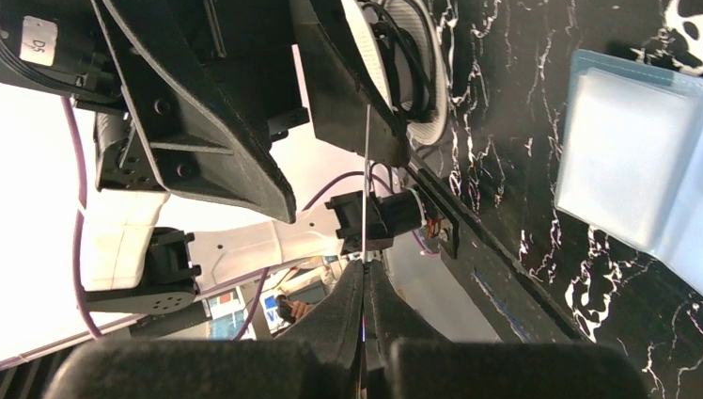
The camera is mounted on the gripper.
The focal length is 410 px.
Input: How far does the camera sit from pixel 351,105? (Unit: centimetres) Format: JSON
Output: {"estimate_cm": 18.9}
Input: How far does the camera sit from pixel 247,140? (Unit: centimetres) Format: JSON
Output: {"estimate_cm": 14.9}
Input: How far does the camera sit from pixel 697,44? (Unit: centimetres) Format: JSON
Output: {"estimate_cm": 17.4}
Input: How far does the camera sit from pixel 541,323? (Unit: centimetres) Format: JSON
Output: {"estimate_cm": 38.9}
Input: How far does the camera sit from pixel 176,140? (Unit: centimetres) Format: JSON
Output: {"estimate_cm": 17.6}
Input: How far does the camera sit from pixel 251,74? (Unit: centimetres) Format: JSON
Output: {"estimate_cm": 20.1}
